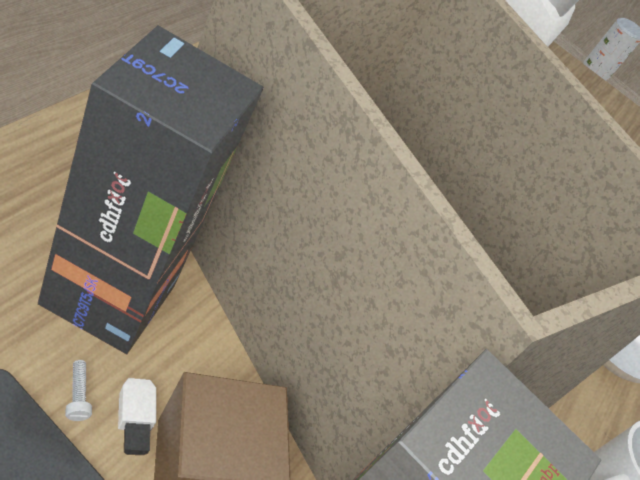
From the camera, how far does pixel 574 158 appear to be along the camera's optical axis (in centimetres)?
54.2

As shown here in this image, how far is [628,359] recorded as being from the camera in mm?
718

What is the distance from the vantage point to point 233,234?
0.55 m

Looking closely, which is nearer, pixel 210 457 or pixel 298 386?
pixel 210 457

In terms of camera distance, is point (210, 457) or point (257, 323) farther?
point (257, 323)

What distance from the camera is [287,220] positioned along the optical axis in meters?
0.49

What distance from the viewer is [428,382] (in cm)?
41.8

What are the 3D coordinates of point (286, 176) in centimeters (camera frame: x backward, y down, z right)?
(-48.6, -3.9, -2.1)

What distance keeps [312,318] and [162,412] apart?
111mm

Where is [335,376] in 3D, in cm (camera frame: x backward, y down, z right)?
(-48.3, 8.3, 0.9)

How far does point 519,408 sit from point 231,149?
0.710 feet

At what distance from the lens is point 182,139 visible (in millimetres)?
391

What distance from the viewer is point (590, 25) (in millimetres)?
3378

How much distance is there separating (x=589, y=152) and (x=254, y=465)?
300mm

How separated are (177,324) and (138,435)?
0.10 m

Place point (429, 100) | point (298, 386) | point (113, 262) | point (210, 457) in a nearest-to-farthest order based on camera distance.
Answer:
point (210, 457)
point (113, 262)
point (298, 386)
point (429, 100)

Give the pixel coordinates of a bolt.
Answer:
[79,394]

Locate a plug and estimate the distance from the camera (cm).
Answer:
[137,415], 48.6 cm

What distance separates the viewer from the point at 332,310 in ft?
1.55
